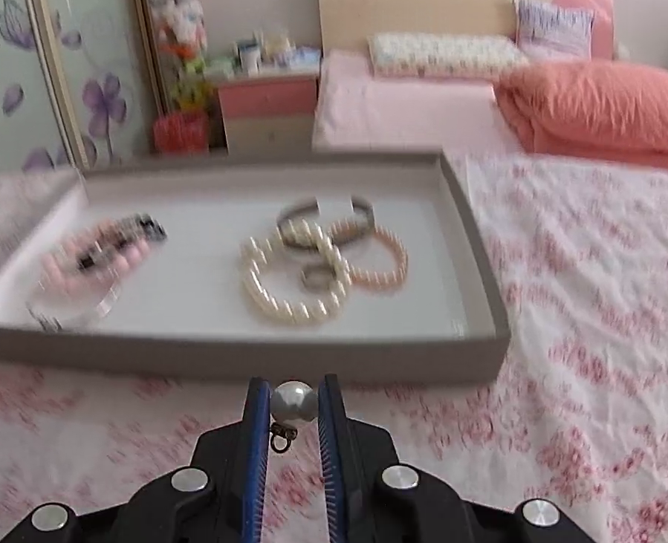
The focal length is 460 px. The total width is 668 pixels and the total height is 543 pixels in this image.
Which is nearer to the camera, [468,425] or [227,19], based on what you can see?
[468,425]

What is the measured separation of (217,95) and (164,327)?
76.42 inches

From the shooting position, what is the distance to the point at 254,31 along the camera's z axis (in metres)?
1.989

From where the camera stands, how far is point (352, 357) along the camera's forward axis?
0.653ft

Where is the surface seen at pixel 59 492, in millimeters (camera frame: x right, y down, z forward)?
(-124, 102, 164)

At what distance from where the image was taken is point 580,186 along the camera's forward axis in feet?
1.223

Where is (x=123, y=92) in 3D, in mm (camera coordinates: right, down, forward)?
(-931, -814, 1798)

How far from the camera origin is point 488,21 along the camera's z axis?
6.035 feet

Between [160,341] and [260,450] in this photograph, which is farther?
[160,341]

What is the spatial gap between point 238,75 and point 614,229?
1.823 meters

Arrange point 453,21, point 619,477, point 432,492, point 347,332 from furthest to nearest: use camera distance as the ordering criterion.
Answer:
point 453,21 > point 347,332 > point 619,477 > point 432,492

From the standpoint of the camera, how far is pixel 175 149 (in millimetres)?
1893

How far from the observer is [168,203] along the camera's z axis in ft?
1.186

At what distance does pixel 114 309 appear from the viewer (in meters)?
0.263

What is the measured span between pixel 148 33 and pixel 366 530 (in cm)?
242.2

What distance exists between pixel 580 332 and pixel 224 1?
2.228 m

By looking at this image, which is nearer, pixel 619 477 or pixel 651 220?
pixel 619 477

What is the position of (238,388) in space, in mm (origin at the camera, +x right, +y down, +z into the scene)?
(-46, 58, 216)

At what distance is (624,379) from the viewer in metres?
0.206

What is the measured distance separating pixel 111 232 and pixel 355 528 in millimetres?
304

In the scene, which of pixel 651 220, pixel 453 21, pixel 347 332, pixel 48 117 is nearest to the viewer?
pixel 347 332

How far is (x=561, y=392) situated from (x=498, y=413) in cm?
3.6

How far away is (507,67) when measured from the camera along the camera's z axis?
1.573 meters
